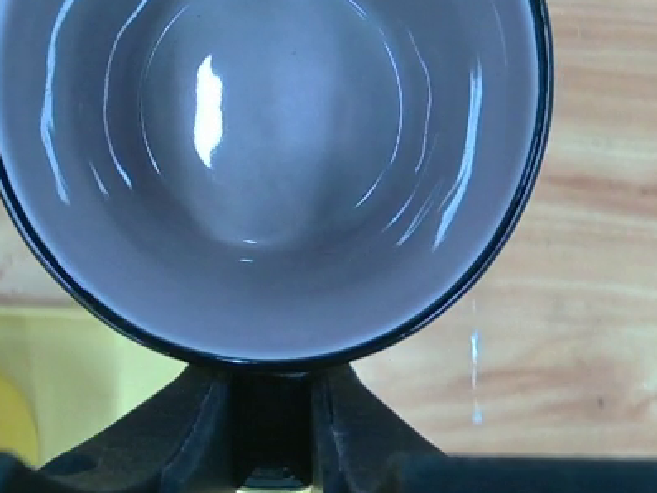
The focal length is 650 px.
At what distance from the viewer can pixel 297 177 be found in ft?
0.435

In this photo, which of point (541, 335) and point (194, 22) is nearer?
point (194, 22)

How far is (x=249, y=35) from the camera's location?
12.8 cm

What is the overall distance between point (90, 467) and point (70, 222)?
47 mm

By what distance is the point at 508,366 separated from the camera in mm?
302

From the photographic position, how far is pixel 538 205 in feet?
1.016

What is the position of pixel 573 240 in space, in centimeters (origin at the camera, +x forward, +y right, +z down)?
(31.3, 11.7, -0.3)

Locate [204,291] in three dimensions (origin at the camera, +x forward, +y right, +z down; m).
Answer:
(0.115, -0.022, 0.008)

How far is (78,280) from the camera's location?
10.0 centimetres

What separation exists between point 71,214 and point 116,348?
17.0 centimetres

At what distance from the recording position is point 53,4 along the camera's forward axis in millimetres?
101

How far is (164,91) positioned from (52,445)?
0.187m

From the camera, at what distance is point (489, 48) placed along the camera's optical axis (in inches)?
4.40

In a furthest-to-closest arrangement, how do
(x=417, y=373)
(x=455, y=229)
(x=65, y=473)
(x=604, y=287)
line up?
(x=604, y=287), (x=417, y=373), (x=455, y=229), (x=65, y=473)

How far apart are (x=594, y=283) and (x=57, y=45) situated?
0.910 ft

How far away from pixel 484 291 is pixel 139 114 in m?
0.212

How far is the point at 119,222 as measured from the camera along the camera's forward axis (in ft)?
0.378

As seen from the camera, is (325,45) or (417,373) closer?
(325,45)

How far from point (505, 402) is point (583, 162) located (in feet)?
0.398

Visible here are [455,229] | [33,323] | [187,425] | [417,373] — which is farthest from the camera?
[417,373]

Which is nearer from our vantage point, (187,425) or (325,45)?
(187,425)

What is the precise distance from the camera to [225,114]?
0.130 metres

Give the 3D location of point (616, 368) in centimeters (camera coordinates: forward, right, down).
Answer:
(31.5, 14.0, 5.9)
